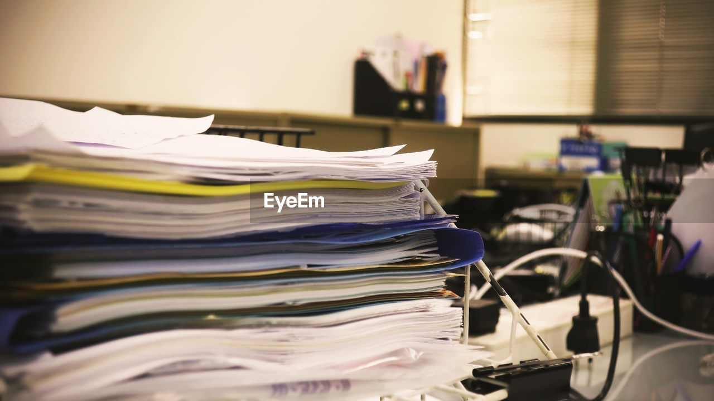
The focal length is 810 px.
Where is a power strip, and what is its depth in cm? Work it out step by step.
Location: (554, 326)
Opposite edges: (469, 343), (631, 310)
Span in the image = sqrt((631 - 469)^2 + (343 - 310)^2) = 165 px
Actual span: about 16.3 cm
Depth = focal length * actual span / span in the image = 810 * 16.3 / 165 = 80.0 cm
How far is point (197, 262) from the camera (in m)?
0.47
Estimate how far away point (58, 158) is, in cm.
44.3
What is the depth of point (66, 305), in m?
0.44
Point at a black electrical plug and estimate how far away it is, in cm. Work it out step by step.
Location: (583, 332)
Opposite edges: (582, 353), (584, 298)
Span in the image = sqrt((584 - 582)^2 + (353 - 298)^2) = 55 px
Actual span: about 5.3 cm
Depth = focal length * actual span / span in the image = 810 * 5.3 / 55 = 78.1 cm
